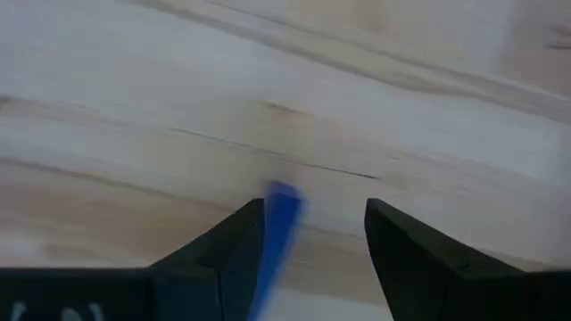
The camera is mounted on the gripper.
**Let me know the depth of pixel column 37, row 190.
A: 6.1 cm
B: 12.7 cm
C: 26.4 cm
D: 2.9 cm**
B

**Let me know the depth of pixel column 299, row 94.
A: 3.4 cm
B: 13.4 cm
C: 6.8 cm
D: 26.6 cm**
B

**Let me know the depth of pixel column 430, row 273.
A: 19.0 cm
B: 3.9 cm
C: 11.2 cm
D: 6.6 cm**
D

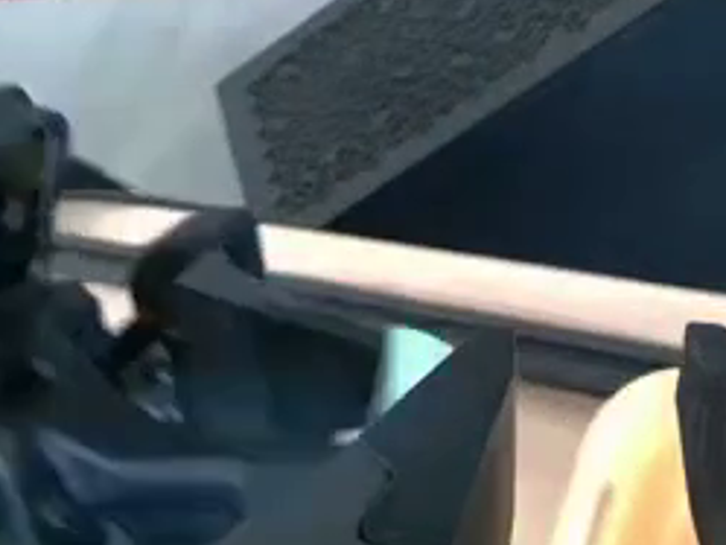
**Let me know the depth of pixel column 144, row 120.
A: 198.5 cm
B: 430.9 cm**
A

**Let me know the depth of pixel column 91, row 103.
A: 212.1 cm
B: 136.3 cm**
A

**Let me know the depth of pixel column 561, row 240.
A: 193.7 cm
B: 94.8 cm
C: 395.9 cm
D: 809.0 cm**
B

